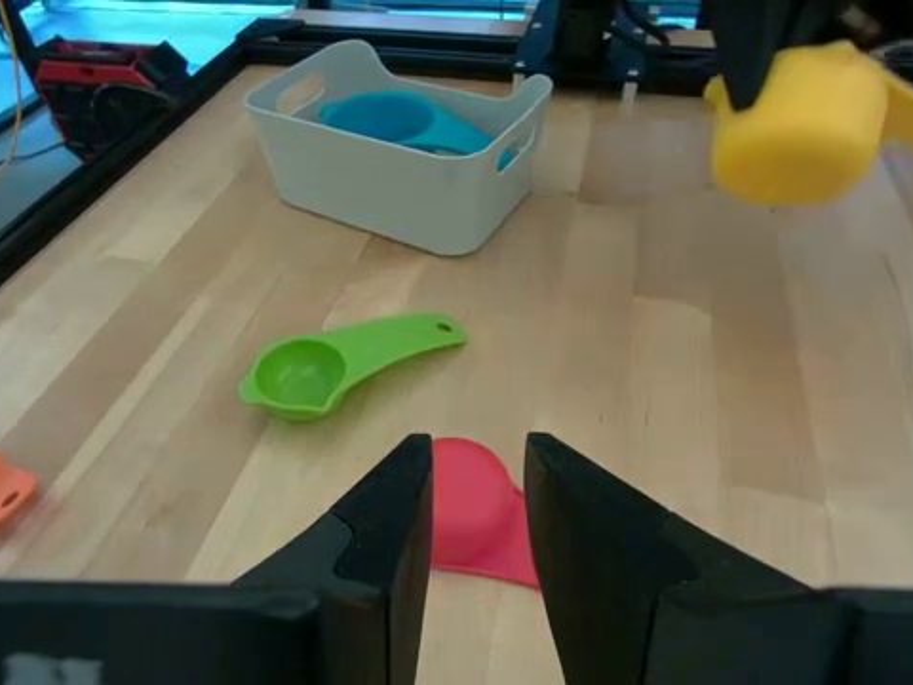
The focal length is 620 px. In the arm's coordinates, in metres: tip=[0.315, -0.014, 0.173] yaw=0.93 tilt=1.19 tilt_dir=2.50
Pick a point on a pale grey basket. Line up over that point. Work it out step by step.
Pale grey basket: at (423, 198)
Going straight down, the gripper lands: below the picture
Offset right in the picture ≈ -0.007 m
Offset up in the picture ≈ 0.294 m
Picture right, in the arm's axes = (cos(yaw), sin(yaw)) = (cos(0.93), sin(0.93)) = (0.598, 0.802)
Picture up, in the arm's axes = (-sin(yaw), cos(yaw)) = (-0.802, 0.598)
Move = offset right × picture right + offset up × picture up = -0.007 × (0.598, 0.802) + 0.294 × (-0.802, 0.598) = (-0.240, 0.170) m
Target = tip + move = (0.315, -0.014) + (-0.240, 0.170) = (0.075, 0.156) m
Distance to move = √((-0.240)² + 0.170²) = 0.294 m
Lined up to begin with (within 0.02 m)? 0.294 ≥ 0.02, so no
